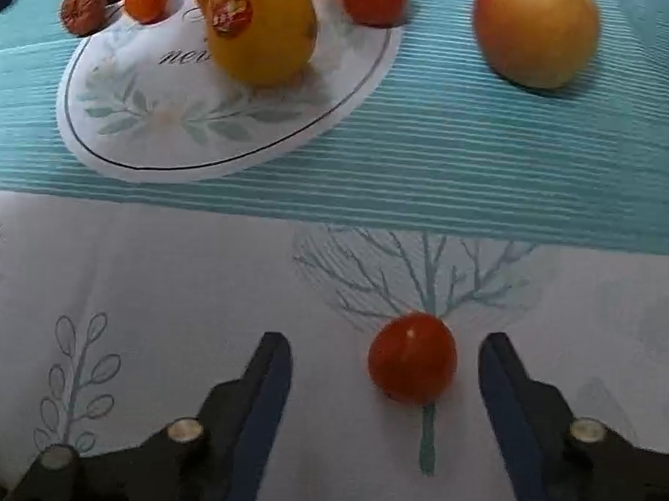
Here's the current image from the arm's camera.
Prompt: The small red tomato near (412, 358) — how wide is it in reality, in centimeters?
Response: 2.6 centimeters

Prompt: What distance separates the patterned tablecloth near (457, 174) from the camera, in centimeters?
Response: 18.0 centimeters

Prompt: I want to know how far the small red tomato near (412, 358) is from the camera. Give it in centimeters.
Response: 12.5 centimeters

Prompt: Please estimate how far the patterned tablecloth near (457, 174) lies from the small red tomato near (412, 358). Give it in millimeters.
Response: 83 millimeters

